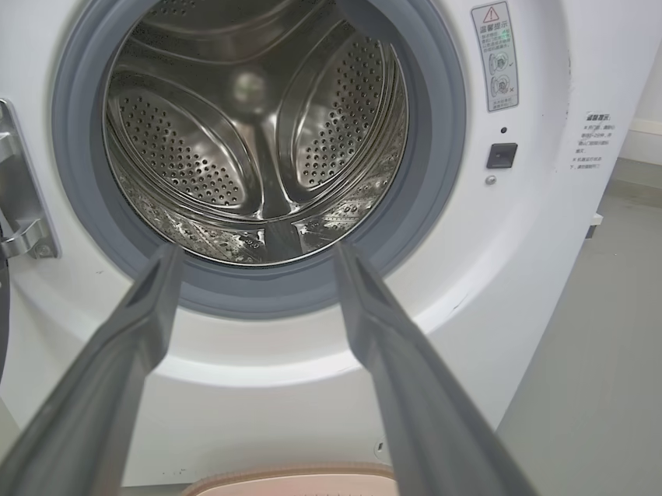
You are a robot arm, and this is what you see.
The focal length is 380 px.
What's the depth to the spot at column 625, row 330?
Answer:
About 88.4 cm from the camera.
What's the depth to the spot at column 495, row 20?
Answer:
About 28.9 cm from the camera.
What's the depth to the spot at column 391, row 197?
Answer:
About 39.9 cm from the camera.
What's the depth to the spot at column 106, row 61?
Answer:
About 24.7 cm from the camera.
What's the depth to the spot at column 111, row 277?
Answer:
About 33.8 cm from the camera.
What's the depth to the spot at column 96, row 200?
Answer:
About 29.7 cm from the camera.
